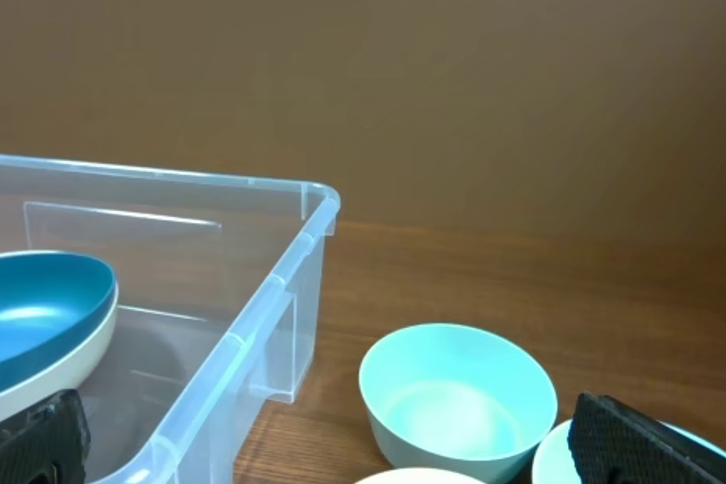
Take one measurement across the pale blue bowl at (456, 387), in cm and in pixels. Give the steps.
Real span ~ 11.5 cm
Opposite edges: (359, 383), (554, 419)
Span in the image = sqrt((554 - 359)**2 + (419 - 383)**2) = 198 px
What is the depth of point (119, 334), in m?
0.422
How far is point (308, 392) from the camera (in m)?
0.367
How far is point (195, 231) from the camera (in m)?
0.406
